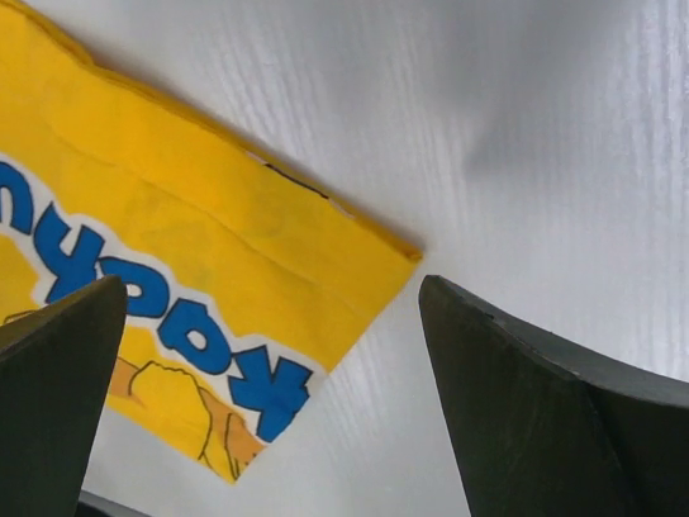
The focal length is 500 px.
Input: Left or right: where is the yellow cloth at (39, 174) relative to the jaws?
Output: left
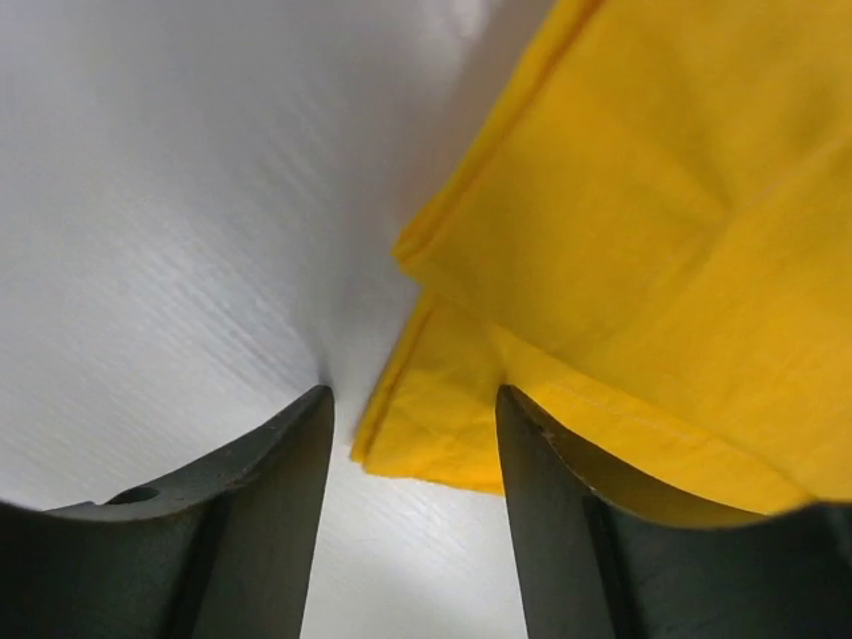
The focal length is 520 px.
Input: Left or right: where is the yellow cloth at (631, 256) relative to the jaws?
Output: right
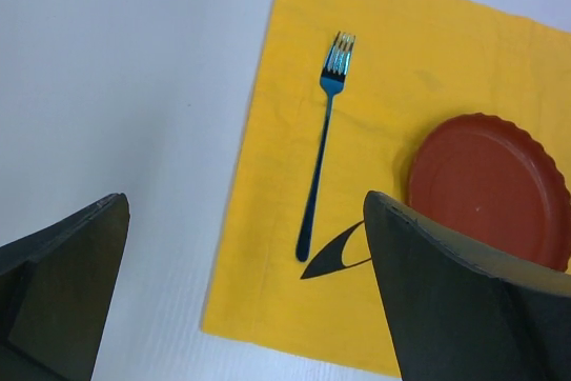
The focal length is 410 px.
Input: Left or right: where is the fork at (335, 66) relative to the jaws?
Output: right
